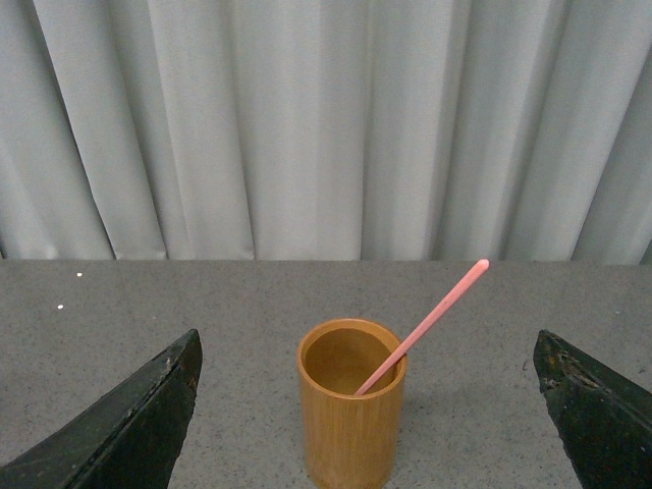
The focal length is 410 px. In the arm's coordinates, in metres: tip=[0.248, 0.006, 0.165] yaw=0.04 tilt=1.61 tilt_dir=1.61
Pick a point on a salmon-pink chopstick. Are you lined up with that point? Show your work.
Salmon-pink chopstick: at (479, 269)
Spot straight below the gripper: below the image
Error right in the image ≈ 0.070 m
Error up in the image ≈ 0.103 m
Image right, in the arm's axes = (cos(yaw), sin(yaw)) = (cos(0.04), sin(0.04)) = (0.999, 0.040)
Image up, in the arm's axes = (-sin(yaw), cos(yaw)) = (-0.040, 0.999)
Move = error right × image right + error up × image up = 0.070 × (0.999, 0.040) + 0.103 × (-0.040, 0.999) = (0.066, 0.106) m
New position = tip + move = (0.248, 0.006) + (0.066, 0.106) = (0.314, 0.112) m
Distance to move = √(0.066² + 0.106²) = 0.125 m
Lined up (within 0.02 m)? 0.125 ≥ 0.02, so no
